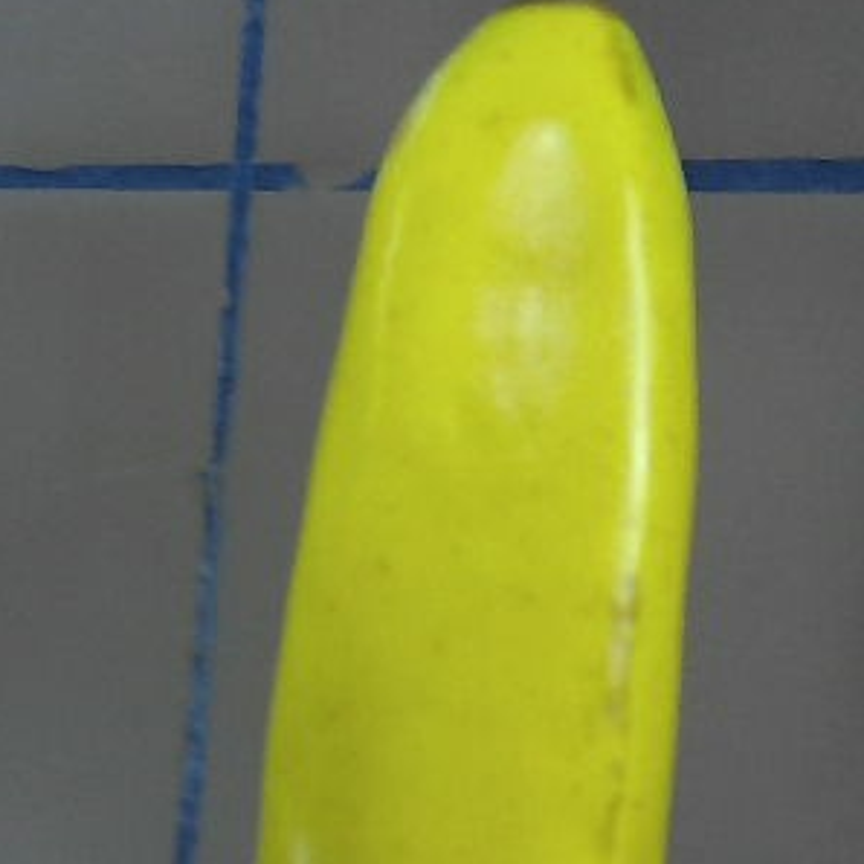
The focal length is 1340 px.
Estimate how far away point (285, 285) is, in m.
0.48
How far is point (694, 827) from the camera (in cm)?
38.8
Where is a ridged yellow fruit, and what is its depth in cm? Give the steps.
Location: (474, 703)
Edge pixels: (308, 495), (689, 527)
Size in the image = sqrt((689 - 308)**2 + (527 - 495)**2) = 382 px
Physical size ~ 3.9 cm
Distance from the camera = focal length * physical size / size in the image = 1340 * 3.9 / 382 = 13.7 cm
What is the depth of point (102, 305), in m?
0.52
